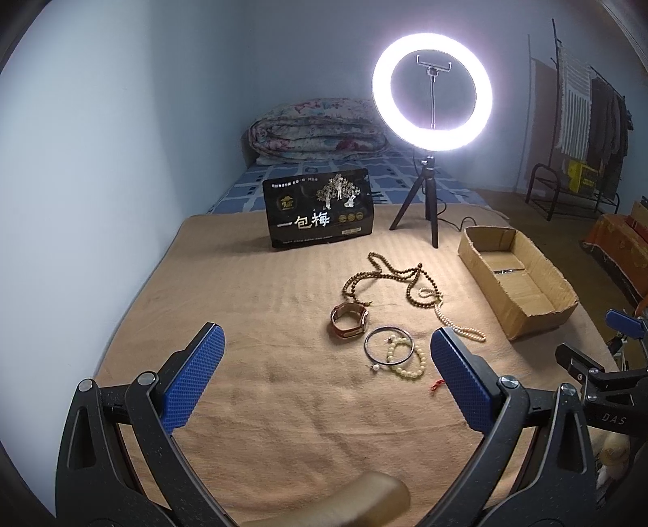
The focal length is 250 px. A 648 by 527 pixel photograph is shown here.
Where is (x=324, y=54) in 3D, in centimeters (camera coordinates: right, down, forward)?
(-0.1, -129.7, 122.3)

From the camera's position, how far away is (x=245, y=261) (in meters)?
0.516

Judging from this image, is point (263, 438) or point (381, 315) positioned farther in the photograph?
point (381, 315)

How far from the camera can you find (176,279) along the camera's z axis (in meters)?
0.469

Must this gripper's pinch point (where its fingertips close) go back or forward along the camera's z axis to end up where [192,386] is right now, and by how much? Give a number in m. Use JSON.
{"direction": "back", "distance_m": 0.055}

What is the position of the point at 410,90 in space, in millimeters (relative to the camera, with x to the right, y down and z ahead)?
(175, -338, 408)

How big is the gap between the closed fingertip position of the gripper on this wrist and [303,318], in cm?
26.7

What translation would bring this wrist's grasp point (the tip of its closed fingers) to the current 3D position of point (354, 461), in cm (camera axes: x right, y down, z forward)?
(3.4, 19.3, 7.6)

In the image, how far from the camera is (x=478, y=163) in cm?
171.3

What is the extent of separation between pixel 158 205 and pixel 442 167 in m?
1.932

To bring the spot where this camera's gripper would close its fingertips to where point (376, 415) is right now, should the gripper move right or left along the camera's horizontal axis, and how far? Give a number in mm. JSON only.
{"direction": "right", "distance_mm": 63}

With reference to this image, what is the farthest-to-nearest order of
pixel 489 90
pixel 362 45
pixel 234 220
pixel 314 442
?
1. pixel 362 45
2. pixel 234 220
3. pixel 489 90
4. pixel 314 442

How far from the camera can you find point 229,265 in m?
0.506

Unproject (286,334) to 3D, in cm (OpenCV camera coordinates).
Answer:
(-5.7, 11.8, 36.1)

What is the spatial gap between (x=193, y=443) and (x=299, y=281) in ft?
1.084

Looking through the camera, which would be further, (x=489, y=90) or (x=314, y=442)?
(x=489, y=90)

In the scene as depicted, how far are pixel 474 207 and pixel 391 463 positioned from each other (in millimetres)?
775

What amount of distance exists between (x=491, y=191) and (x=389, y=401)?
2.207 metres

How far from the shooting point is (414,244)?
55.1 centimetres

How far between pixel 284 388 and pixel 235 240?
15.82 inches

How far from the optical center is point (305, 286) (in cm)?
45.1

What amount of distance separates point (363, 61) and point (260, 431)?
1.823 m

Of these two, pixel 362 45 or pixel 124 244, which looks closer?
pixel 124 244

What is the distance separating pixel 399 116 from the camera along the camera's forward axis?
1.422 ft

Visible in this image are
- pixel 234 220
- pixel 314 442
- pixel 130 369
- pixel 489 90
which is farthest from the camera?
pixel 234 220

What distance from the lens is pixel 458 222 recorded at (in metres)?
0.632

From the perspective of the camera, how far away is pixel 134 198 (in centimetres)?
43.4
